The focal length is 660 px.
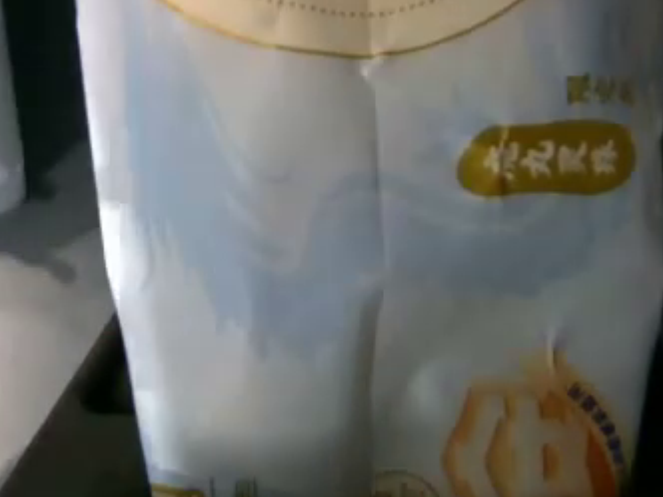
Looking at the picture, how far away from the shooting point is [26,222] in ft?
0.606

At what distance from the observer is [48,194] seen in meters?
0.187

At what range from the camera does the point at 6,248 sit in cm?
18.3

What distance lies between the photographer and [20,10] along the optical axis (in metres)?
0.187

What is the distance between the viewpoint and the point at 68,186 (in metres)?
0.189

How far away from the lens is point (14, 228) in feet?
0.603

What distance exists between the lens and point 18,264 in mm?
183

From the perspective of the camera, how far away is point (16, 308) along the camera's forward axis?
0.183m
